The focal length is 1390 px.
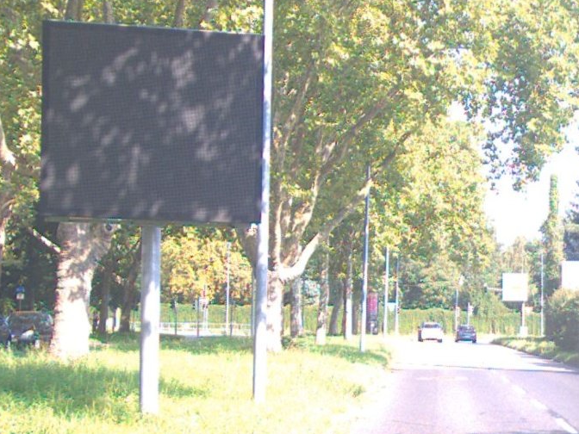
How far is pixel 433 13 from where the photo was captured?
30.9m

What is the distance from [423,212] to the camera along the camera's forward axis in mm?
62703

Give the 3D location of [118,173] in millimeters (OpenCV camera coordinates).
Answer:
(-1912, -462, 16305)

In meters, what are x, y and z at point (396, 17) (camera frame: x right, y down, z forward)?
(2.45, -4.31, 31.91)

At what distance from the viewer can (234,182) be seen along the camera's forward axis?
16473mm

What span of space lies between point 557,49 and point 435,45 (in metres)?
5.20

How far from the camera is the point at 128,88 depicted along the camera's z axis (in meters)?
16.4

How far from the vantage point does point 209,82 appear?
16.4 m

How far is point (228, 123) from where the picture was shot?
53.9 ft

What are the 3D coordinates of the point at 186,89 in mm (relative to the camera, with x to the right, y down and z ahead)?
(-1159, -1383, 16449)

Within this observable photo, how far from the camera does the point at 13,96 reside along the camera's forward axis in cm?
2977

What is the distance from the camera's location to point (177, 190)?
16371mm

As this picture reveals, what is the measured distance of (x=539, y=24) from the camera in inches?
1304
